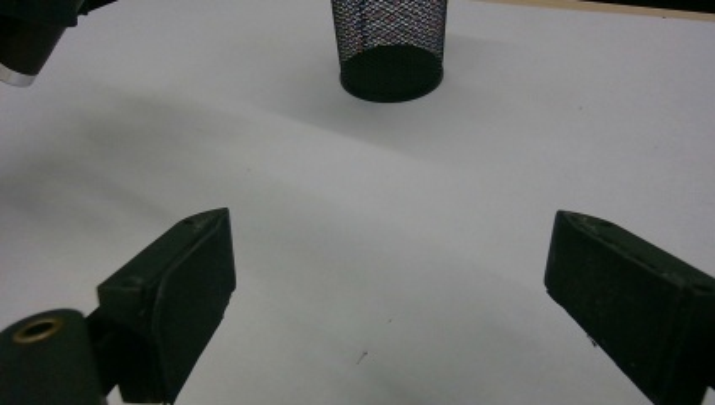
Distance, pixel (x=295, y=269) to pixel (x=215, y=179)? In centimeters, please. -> 9.0 centimeters
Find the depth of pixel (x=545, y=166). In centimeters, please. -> 21.4 centimeters
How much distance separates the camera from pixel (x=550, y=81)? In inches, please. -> 10.7 inches
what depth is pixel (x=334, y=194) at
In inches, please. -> 8.4 inches
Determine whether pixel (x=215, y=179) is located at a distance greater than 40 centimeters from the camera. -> no
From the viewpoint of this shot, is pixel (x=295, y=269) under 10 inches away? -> yes
